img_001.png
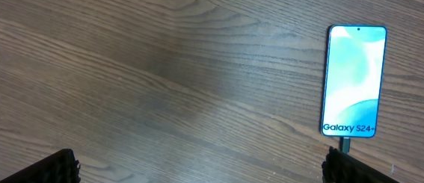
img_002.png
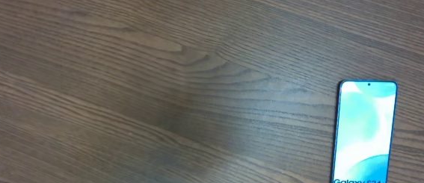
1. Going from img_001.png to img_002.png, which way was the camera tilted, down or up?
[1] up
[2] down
[1]
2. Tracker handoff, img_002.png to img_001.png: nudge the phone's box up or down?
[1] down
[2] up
[2]
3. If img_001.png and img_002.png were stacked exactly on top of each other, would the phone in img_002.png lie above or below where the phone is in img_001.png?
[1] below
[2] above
[1]
